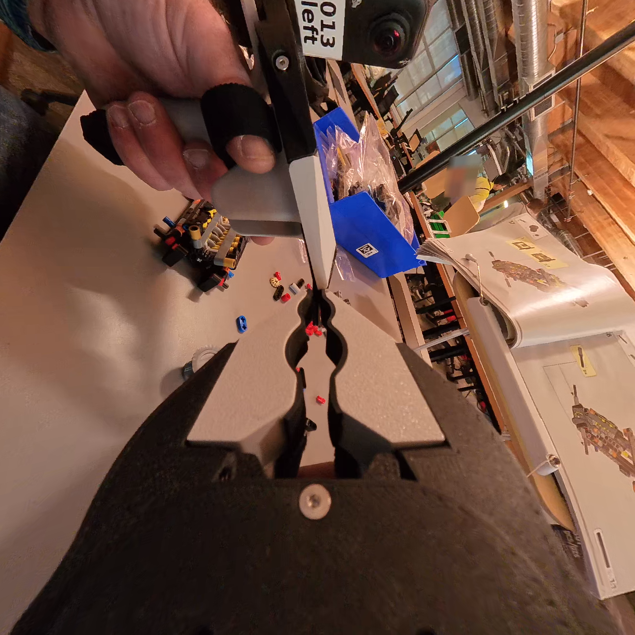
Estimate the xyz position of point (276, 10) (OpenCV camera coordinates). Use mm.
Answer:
(-17, -131, 114)

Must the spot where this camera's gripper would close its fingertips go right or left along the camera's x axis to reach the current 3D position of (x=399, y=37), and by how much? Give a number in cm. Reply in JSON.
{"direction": "right", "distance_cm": 4.8}

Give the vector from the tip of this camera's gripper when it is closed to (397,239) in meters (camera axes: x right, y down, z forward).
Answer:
(0.148, -0.131, 0.344)

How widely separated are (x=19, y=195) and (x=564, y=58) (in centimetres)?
733.6

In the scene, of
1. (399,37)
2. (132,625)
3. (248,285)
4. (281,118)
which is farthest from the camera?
(248,285)

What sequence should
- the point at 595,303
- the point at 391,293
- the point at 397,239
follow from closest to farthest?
the point at 595,303, the point at 397,239, the point at 391,293

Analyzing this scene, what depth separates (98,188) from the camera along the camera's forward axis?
0.626ft

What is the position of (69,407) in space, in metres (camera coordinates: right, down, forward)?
(-0.129, 0.047, 0.138)

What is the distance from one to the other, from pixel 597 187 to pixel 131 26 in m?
7.309

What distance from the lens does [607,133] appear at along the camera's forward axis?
3945mm

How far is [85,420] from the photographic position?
0.141 meters

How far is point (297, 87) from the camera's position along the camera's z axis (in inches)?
4.55

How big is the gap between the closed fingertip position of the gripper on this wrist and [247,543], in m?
0.121

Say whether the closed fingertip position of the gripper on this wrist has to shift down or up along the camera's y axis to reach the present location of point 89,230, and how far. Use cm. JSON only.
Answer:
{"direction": "up", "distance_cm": 4.3}

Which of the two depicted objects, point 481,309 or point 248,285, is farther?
point 481,309

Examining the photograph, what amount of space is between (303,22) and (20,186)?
0.255m

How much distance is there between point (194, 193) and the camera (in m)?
0.170

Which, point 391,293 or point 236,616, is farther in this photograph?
point 391,293

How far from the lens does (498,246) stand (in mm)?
433

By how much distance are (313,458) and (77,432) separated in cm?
18.7

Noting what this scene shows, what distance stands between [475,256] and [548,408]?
0.741ft

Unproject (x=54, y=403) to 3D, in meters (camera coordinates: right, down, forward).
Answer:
(-0.133, 0.043, 0.135)

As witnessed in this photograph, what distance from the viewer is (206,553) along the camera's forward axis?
0.043m

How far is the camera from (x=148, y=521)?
0.153 feet

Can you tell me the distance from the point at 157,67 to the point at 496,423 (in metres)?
1.975

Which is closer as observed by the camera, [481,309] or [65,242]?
[65,242]

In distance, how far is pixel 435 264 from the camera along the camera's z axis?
203.3cm
